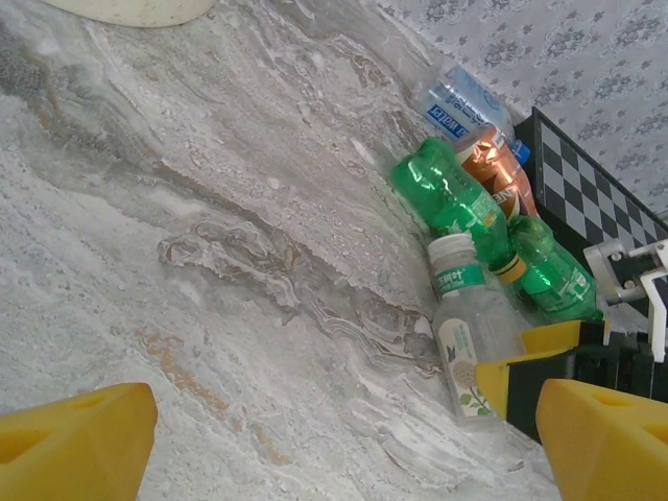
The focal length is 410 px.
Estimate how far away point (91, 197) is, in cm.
25.5
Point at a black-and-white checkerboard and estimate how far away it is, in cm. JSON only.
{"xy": [580, 193], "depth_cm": 54.9}
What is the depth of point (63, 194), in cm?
24.7
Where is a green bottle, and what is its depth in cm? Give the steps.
Pixel: (453, 203)
Opposite edges: (411, 154), (504, 265)
Size in the image = √((504 - 411)² + (265 - 154)²) = 145 px
Real size ≈ 14.1 cm
Depth = focal length × real size / size in the image = 410 × 14.1 / 145 = 39.9 cm
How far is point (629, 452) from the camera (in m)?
0.064
